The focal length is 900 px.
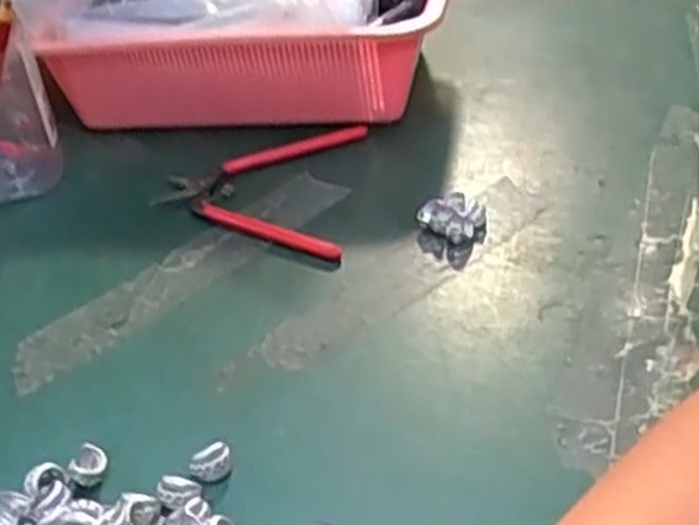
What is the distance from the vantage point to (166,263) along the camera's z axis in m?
0.502

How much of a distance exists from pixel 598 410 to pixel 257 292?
182mm

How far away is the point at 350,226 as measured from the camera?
51.4cm

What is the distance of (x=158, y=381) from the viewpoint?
0.424m

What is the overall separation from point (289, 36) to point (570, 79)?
22.3 cm

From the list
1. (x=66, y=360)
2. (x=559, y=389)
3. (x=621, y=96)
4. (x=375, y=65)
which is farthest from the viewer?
(x=621, y=96)

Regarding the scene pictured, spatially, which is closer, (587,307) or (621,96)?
(587,307)

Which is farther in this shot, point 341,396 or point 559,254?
point 559,254

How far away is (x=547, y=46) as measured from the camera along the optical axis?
27.99 inches

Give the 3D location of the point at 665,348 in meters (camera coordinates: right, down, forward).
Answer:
(0.142, 0.039, 0.411)

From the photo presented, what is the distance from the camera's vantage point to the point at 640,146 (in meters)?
0.566

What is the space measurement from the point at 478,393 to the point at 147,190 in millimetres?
276

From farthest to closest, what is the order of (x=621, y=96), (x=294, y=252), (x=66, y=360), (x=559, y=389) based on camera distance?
1. (x=621, y=96)
2. (x=294, y=252)
3. (x=66, y=360)
4. (x=559, y=389)

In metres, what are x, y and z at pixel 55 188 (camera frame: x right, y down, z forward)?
(-0.196, -0.049, 0.591)

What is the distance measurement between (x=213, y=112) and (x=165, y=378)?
0.256 meters

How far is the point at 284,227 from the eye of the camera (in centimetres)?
52.0

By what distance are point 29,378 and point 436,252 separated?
22.0cm

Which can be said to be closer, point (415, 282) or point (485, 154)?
point (415, 282)

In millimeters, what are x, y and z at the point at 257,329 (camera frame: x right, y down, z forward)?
(-46, 33, 446)

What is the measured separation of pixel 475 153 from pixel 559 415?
0.775ft

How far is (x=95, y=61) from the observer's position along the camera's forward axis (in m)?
0.601

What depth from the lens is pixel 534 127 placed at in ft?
1.948

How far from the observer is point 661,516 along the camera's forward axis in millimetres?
245
